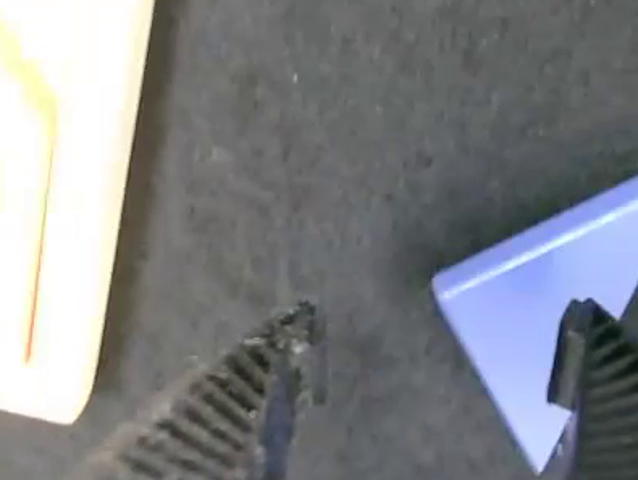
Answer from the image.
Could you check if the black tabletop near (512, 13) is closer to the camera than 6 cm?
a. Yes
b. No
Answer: b.
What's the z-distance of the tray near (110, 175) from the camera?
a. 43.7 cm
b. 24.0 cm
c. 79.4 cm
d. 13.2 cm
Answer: d.
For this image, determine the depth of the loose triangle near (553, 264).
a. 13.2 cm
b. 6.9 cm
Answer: a.
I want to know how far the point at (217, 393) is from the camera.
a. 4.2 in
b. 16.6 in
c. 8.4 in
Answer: a.
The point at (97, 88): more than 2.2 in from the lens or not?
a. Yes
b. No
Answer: a.
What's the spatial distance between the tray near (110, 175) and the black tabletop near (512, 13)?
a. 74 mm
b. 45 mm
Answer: a.
